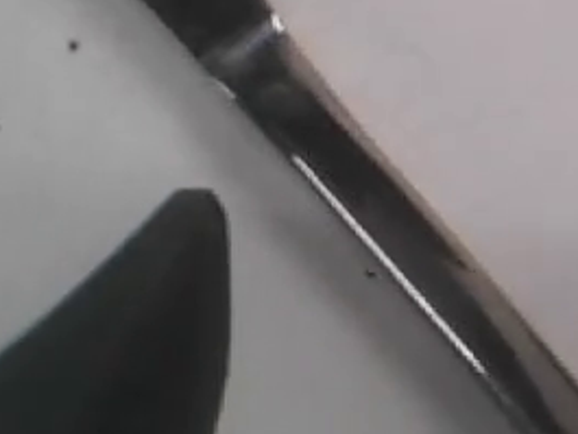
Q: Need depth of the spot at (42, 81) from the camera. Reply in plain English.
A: It's about 14.9 centimeters away.
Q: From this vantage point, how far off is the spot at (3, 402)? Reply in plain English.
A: Depth: 8.5 centimeters.
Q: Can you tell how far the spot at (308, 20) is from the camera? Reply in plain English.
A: 14.8 centimeters from the camera.
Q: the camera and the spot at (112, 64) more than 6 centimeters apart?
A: yep
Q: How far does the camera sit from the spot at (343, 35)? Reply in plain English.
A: Its depth is about 15.0 centimeters.
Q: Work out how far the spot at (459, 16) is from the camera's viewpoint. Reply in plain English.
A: Roughly 15.0 centimeters.
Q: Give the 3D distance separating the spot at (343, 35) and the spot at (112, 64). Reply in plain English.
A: I'd say 3.1 centimeters.
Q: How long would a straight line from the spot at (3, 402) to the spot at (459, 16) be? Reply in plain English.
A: Looks like 8.9 centimeters.
